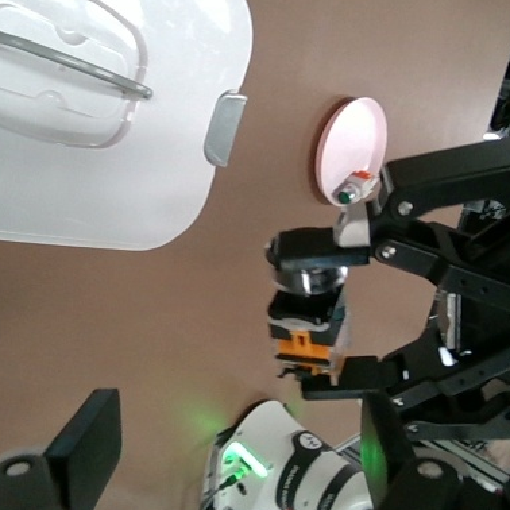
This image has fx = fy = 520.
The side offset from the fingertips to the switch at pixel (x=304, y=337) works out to 1.1 inches right.
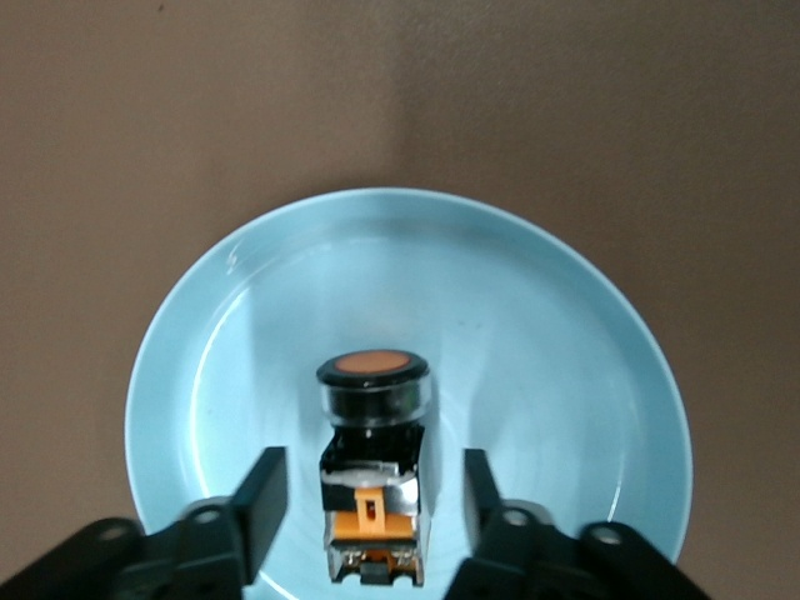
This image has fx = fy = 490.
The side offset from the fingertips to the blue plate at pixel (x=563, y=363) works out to 2.4 inches right.
